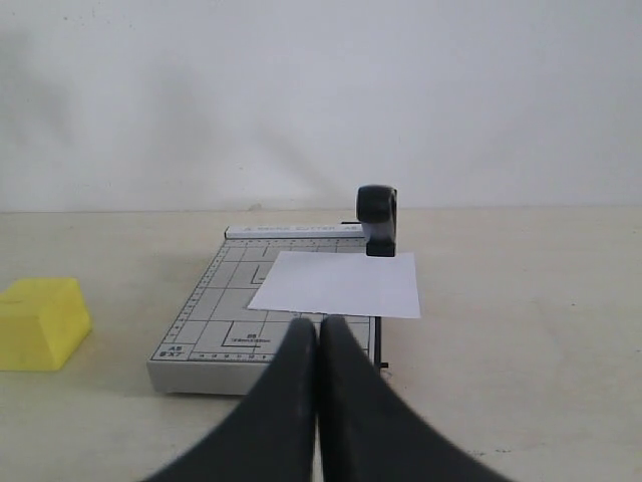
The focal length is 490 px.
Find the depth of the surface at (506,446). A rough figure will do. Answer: 34 centimetres
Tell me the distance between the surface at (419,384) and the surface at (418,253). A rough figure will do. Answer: 21 centimetres
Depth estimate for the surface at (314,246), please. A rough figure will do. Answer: 53 centimetres
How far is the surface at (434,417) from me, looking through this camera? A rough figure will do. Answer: 36 centimetres
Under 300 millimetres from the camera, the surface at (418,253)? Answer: No
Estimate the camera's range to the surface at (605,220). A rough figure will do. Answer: 61 centimetres
